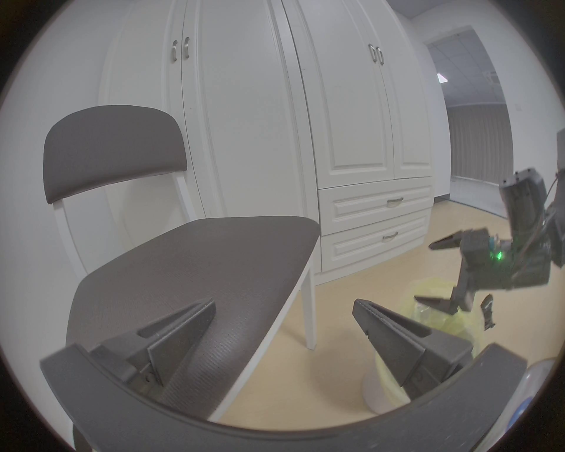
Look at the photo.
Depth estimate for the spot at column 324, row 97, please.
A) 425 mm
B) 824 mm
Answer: A
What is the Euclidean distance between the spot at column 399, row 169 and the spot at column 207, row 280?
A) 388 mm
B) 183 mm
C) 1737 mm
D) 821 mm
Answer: D
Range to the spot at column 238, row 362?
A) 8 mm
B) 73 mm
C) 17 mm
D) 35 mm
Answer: B
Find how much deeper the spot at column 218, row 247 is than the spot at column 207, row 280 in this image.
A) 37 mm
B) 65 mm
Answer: B
